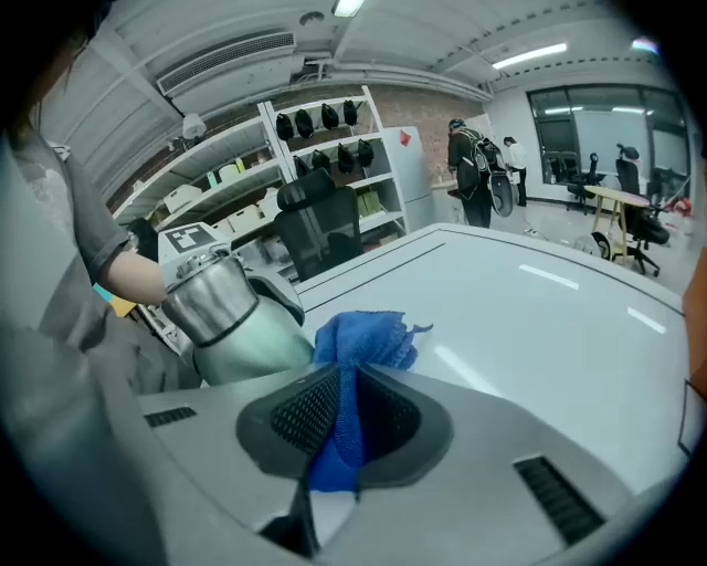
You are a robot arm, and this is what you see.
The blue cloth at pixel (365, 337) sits 0.11 meters from the camera.
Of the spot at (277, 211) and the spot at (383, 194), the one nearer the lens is the spot at (277, 211).
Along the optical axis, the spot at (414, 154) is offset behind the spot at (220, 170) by 0.41 meters.
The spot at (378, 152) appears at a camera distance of 1.51 meters.
